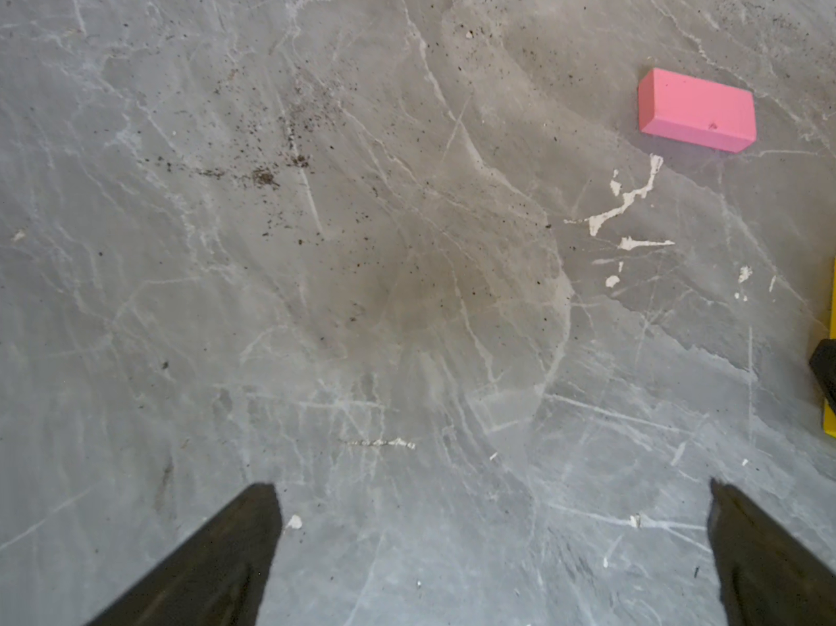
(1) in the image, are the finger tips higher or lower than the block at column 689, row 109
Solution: lower
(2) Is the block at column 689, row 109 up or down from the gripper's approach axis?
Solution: up
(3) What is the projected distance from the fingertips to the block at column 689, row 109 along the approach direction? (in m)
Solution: 0.173
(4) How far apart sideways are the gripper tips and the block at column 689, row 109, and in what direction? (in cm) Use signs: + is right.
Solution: +10.5
